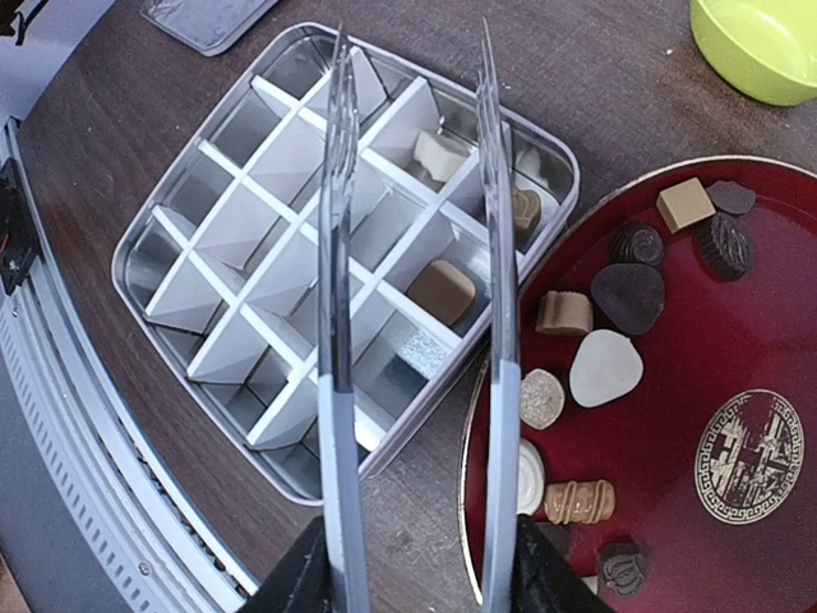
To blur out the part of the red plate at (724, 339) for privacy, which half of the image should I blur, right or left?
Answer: right
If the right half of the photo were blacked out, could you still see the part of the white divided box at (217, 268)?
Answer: yes
